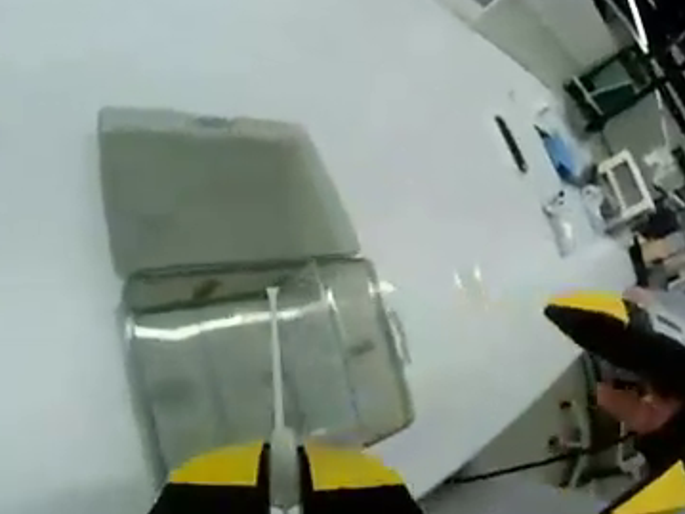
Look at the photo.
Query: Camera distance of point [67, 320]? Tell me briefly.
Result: Around 181 millimeters.
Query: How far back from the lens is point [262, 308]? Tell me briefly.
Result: Around 262 millimeters.
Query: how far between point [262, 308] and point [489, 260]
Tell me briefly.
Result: Somewhere around 325 millimeters.
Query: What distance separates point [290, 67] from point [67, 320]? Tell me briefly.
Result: 316 millimeters
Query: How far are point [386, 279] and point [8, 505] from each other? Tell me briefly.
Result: roughly 322 millimeters
